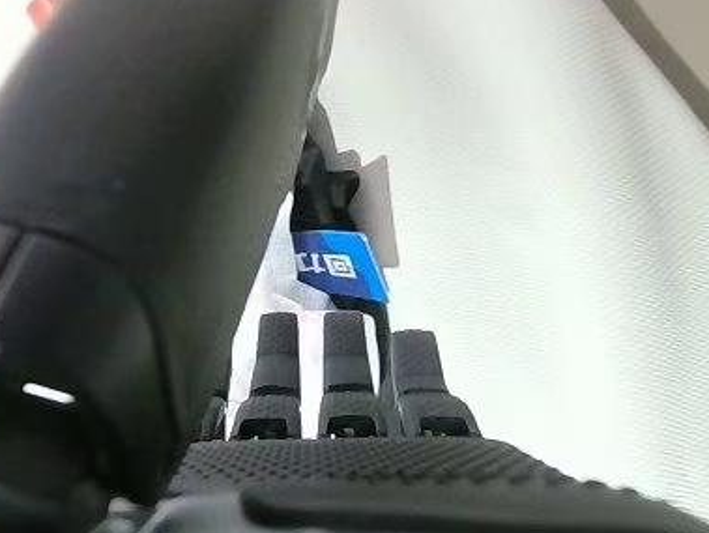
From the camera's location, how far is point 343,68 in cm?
40.0

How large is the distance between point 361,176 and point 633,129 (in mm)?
164

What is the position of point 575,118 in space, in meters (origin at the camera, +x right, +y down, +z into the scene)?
(0.133, -0.091, 0.384)

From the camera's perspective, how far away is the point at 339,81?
40.0 centimetres

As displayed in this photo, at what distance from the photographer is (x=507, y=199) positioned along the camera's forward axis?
37.7cm

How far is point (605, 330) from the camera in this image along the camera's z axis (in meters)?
0.362

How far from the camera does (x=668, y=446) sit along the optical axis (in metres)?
0.354

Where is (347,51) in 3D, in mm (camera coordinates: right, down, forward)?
(-7, -148, 400)

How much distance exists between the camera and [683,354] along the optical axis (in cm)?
35.7

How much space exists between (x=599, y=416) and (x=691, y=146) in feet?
0.561

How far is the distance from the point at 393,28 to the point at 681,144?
191 millimetres

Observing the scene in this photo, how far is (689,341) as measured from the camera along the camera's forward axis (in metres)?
0.358

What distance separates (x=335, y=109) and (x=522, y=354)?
203 millimetres

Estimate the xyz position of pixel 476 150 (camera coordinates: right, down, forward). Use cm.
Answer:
(7.5, -7.4, 38.4)

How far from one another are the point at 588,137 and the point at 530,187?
0.046 metres

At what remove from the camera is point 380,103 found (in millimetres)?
395

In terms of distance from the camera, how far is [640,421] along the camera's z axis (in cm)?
35.7
